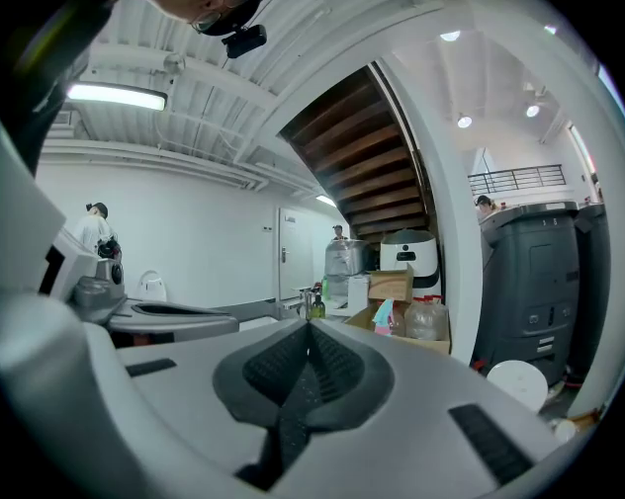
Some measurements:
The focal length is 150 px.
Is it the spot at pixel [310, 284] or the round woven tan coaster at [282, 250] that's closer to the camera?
No round woven tan coaster in this image
